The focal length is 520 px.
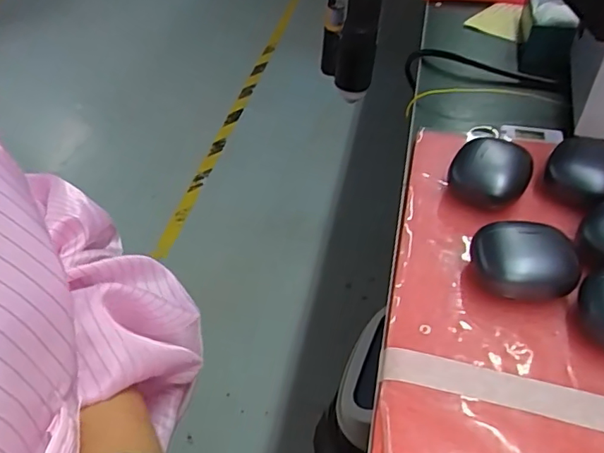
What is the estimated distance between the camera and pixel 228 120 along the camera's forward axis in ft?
6.157

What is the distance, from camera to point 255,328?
4.289 ft

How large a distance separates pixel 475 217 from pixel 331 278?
38.33 inches

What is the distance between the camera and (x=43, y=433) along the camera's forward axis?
0.464 feet

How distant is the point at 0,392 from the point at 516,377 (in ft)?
0.776

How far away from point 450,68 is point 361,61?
0.090 meters

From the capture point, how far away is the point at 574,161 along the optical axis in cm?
34.6

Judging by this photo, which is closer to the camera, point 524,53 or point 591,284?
point 591,284

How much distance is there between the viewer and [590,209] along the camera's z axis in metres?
0.332

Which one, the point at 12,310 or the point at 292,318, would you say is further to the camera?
the point at 292,318

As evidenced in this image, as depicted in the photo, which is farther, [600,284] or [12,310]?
[600,284]

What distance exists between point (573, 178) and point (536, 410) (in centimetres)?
16.1

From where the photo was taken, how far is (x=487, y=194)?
349 millimetres

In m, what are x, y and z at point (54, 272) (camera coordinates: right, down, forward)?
(-0.068, 0.013, 0.144)

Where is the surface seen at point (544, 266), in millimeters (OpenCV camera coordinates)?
(134, 22, 291)

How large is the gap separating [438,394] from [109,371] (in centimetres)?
16.0

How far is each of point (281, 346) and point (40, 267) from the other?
45.93 inches

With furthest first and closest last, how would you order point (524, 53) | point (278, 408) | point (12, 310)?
point (278, 408), point (524, 53), point (12, 310)

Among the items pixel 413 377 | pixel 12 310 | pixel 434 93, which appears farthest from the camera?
pixel 434 93

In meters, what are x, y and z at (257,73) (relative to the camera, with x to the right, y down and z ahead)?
(-0.185, -0.633, 2.162)

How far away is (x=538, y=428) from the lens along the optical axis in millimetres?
251

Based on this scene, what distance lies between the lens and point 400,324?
0.974 feet

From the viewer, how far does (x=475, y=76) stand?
1.642 ft
